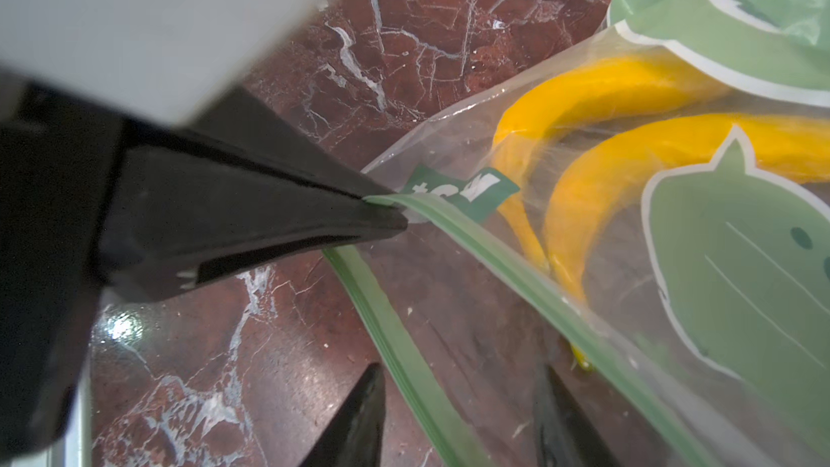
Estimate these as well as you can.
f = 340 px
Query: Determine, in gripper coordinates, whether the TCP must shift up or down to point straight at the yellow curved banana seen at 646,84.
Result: In the gripper's frame, pointing straight at the yellow curved banana seen at 646,84 requires the gripper to move up.
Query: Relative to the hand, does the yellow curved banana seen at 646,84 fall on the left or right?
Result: To center on the yellow curved banana seen at 646,84, the arm must translate right.
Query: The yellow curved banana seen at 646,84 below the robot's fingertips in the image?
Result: No.
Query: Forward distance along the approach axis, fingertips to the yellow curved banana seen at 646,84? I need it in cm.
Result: Moving straight along its axis, the tool tip reaches the level of the yellow curved banana seen at 646,84 after 11.9 centimetres.
